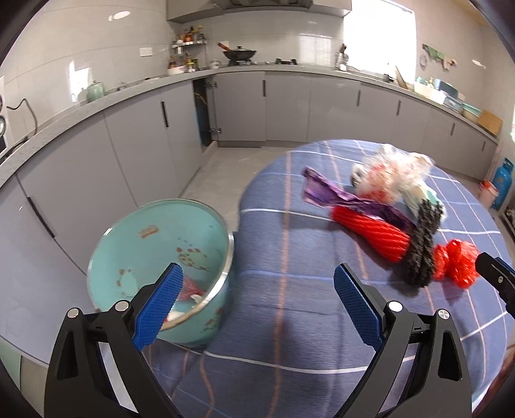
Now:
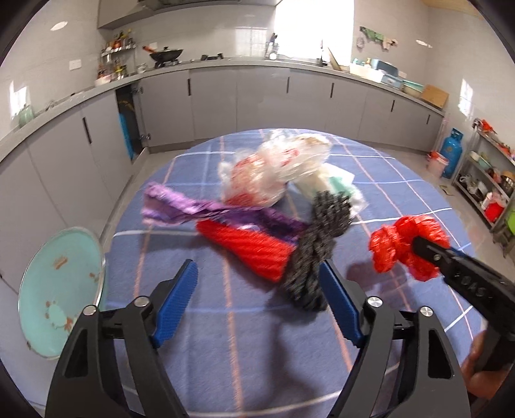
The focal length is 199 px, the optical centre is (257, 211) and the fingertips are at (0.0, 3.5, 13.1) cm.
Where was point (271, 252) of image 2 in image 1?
[398, 239]
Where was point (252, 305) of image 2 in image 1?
[379, 279]
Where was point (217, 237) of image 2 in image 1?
[354, 223]
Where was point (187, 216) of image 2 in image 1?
[338, 201]
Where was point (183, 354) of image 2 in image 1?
[335, 314]
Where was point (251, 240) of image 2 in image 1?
[385, 227]
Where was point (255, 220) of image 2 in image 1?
[379, 214]
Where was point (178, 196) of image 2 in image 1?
[331, 183]
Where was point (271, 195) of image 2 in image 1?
[395, 196]
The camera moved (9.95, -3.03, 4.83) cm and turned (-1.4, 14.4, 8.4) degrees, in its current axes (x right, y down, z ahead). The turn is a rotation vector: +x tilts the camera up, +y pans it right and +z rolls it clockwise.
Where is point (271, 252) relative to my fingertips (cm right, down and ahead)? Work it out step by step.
Match in image 1: (398, 239)
Lens distortion: too large to triangulate
Depth ~ 17.1 cm
Right of the camera = (x - centre x) * depth / focal length = (271 - 257) * 17.1 / 199 = 1.2 cm
Down from the camera = (y - centre y) * depth / focal length = (252 - 211) * 17.1 / 199 = 3.5 cm
From the fingertips = (right, down, depth) - fingertips = (1.2, 3.5, 17.1) - (0.0, 3.5, 13.1) = (1.2, 0.0, 4.0) cm
Between the fingers? no
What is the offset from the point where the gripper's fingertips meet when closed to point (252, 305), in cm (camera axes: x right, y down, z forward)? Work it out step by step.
Match in image 1: (379, 279)
Lens distortion: too large to triangulate
Depth ~ 16.2 cm
Right of the camera ~ -0.5 cm
Down from the camera ~ 8.3 cm
From the fingertips = (right, down, depth) - fingertips = (-0.5, 8.3, 16.2) - (0.0, 3.5, 13.1) = (-0.5, 4.8, 3.1) cm
Between the fingers? no
